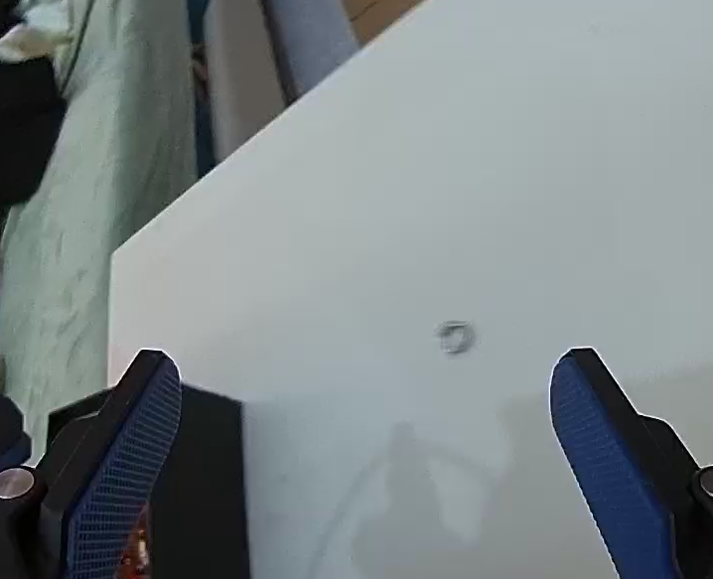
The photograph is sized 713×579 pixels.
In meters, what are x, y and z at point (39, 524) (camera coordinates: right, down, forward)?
(-0.043, 0.034, 0.073)

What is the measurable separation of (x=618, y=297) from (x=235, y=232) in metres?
0.232

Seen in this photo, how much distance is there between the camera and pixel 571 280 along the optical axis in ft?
0.721

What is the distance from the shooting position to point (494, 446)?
0.715 ft

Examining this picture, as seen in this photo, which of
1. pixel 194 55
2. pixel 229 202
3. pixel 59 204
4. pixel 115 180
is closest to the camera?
pixel 229 202

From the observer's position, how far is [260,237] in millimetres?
346

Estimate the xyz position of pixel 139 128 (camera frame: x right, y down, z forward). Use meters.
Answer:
(-0.229, -0.164, 0.599)

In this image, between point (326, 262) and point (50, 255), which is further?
point (50, 255)

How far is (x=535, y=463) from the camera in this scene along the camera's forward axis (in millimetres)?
205

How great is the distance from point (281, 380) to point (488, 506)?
12.6 cm

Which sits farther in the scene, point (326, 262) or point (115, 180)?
point (115, 180)

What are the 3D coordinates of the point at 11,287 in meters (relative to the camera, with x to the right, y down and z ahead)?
(-0.373, 0.009, 0.590)

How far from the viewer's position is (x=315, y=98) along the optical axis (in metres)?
0.360

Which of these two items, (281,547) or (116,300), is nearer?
(281,547)

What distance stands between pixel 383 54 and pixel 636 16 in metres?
0.152

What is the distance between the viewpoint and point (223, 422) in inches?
11.51

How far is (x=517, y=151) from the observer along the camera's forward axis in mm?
254

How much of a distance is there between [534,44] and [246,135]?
591 millimetres

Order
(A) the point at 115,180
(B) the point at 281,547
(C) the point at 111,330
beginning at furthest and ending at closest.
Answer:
(A) the point at 115,180 > (C) the point at 111,330 > (B) the point at 281,547

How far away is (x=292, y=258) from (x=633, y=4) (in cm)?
21.3

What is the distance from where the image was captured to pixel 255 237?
349 mm

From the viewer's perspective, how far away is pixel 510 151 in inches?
10.08

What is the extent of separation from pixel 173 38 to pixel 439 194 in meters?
0.652
